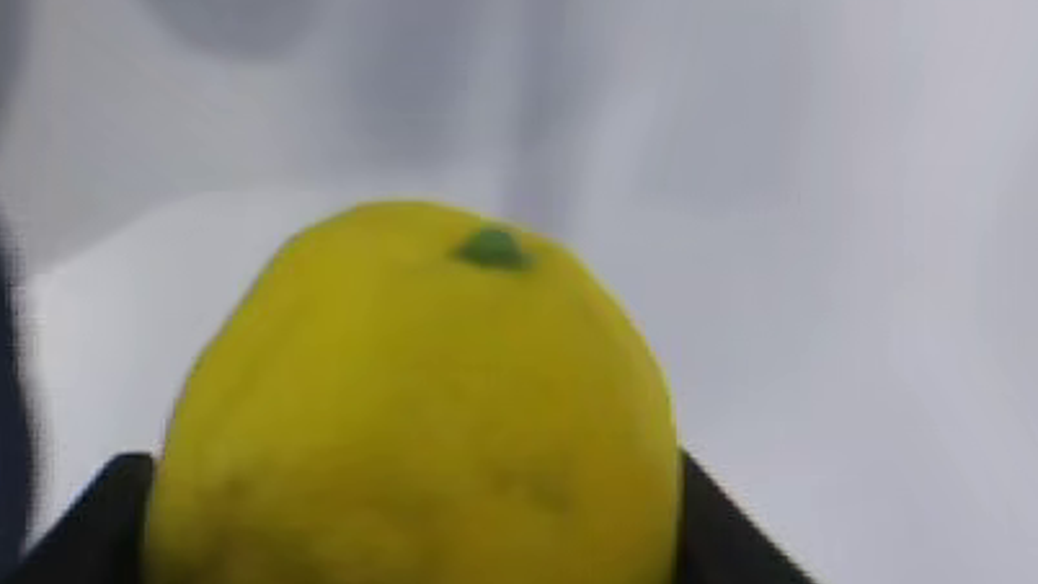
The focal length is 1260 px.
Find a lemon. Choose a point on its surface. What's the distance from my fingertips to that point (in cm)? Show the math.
Where the fingertips would meet: pixel (391, 535), depth ≈ 12.1 cm
Lemon: pixel (411, 523), depth ≈ 9.2 cm
Forward = object depth - fingertip depth = 9.2 - 12.1 = -2.9 cm
Right of the fingertips ≈ 0.2 cm
Down from the fingertips ≈ -0.7 cm
Straight-line distance = √(forward² + right² + down²) = √((-2.9)² + 0.2² + (-0.7)²) = 3.0 cm
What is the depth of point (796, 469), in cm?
24.0
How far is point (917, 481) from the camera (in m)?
0.233
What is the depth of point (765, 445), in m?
0.241
